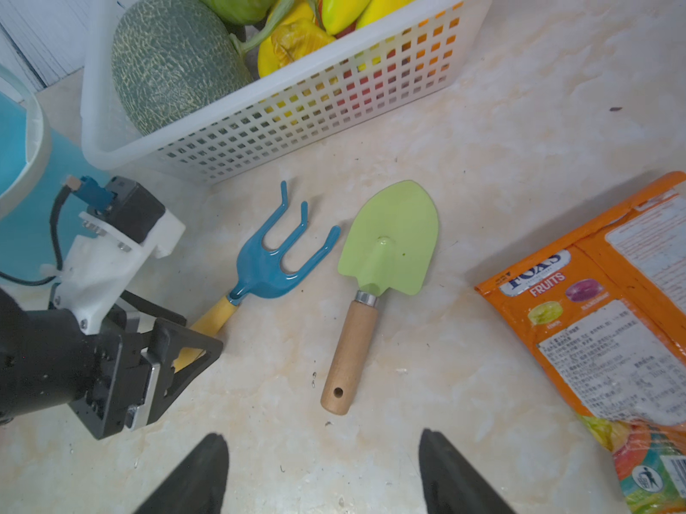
| planar end effector move to the crinkled orange packet at (631, 289) | 6.9 inches to the right / 0.3 inches up |
| the blue fork at (274, 267) depth along approach from the fingertips | 7.0 inches |
| in-plane offset from the gripper axis to the trowel at (390, 240) | 2.0 inches to the right / 0.2 inches up |
| the blue fork at (274, 267) lateral side vs the fingertips | left |
| hand move to the basket at (296, 115) | 1.0 inches to the left / 3.5 inches up / 7.9 inches forward |
